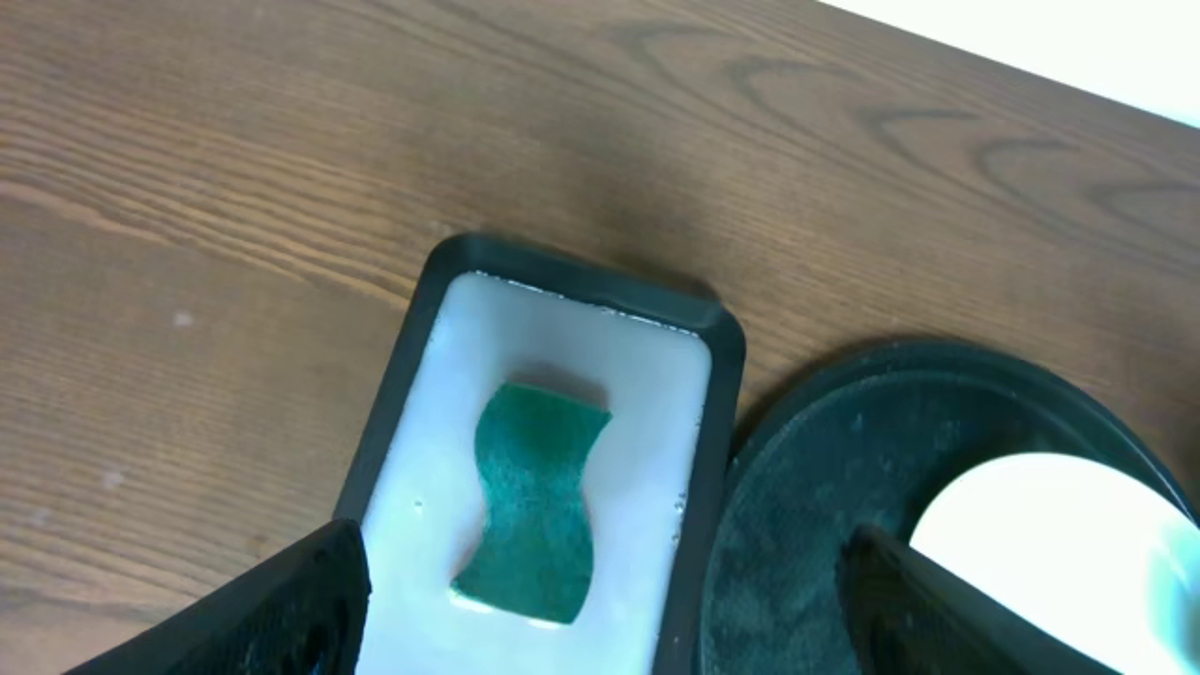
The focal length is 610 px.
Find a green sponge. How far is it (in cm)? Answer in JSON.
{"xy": [527, 574], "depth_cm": 30.6}
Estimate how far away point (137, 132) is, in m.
0.374
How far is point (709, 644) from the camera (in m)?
0.332
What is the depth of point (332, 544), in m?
0.085
